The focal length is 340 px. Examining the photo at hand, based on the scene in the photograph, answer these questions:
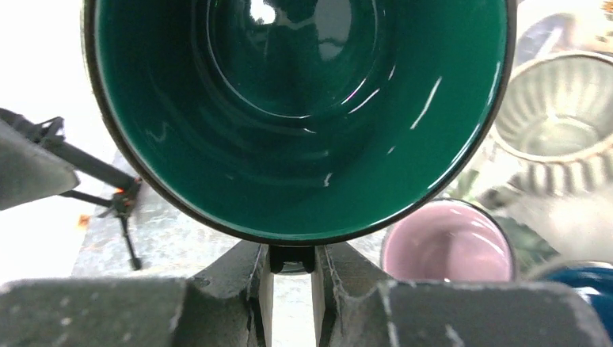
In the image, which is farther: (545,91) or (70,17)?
(70,17)

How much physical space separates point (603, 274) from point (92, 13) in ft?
0.869

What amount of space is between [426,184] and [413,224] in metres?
0.186

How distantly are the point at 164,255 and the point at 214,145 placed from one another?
49.9 centimetres

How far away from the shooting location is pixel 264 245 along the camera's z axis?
0.100 metres

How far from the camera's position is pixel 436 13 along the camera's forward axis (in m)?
0.098

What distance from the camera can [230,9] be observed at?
117 millimetres

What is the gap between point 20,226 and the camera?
26.52 inches

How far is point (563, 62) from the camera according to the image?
255 mm

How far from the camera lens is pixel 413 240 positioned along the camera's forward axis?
272mm

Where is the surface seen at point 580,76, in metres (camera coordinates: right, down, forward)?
(0.202, -0.072, 0.258)

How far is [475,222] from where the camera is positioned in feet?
0.799

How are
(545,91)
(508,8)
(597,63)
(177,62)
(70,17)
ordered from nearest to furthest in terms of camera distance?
(508,8) < (177,62) < (597,63) < (545,91) < (70,17)

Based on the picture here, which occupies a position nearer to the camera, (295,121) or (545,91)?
(295,121)

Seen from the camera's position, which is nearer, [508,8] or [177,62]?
[508,8]

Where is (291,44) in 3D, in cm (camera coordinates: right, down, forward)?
(-0.6, -4.6, 12.4)

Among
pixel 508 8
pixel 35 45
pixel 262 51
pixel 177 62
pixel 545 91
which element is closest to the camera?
pixel 508 8

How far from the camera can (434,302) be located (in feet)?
0.109

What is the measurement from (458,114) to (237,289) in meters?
0.071

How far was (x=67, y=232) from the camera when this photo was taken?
74.5 cm

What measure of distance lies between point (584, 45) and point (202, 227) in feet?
1.572

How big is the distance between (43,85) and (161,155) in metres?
0.827

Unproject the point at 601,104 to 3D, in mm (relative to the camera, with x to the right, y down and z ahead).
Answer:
(226, -52, 267)
